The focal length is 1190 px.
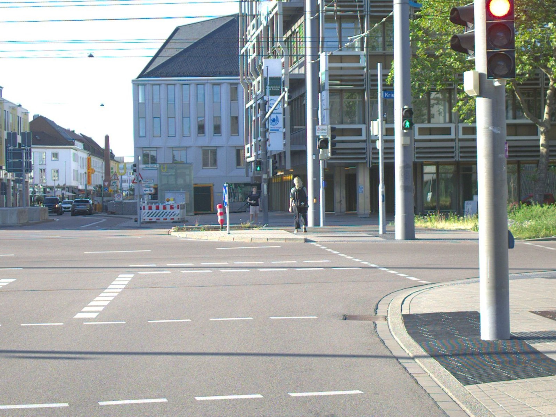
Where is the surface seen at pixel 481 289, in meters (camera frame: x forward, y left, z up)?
(17.27, -2.94, -1.16)

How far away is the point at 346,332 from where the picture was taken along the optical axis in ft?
40.7

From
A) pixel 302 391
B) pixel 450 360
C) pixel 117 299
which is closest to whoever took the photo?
pixel 302 391

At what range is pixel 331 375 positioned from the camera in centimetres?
955

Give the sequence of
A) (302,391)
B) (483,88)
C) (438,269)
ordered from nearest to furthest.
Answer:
(302,391) < (438,269) < (483,88)

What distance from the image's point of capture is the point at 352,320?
1351 cm

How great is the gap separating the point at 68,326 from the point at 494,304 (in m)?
5.36

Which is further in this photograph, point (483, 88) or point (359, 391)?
point (483, 88)

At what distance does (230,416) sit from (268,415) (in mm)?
253

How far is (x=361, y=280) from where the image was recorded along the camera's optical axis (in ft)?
62.3

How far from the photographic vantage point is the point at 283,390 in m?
8.79

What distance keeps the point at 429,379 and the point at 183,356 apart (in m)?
2.35

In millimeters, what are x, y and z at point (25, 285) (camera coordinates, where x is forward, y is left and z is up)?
(18156, 3855, -1170)

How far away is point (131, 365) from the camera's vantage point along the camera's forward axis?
10.1 m

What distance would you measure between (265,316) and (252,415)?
228 inches

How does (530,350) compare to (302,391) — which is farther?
(530,350)

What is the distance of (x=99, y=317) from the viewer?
1357 centimetres

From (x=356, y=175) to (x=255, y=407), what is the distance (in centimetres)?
6690

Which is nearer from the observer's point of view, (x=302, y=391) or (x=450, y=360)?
(x=302, y=391)

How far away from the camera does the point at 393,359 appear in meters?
10.5

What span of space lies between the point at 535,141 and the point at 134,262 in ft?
155

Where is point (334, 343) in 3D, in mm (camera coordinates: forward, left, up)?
(11486, -540, -1296)

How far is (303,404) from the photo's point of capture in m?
8.38
